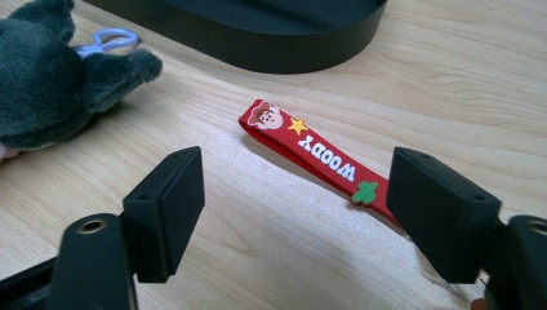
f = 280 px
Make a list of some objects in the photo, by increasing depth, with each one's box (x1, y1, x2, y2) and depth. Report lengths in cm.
1. dark green plush toy: [0, 0, 161, 159]; 12.8 cm
2. red wrist strap: [239, 99, 400, 226]; 14.3 cm
3. black tray: [84, 0, 387, 74]; 15.8 cm
4. purple scissors: [74, 28, 139, 58]; 19.9 cm

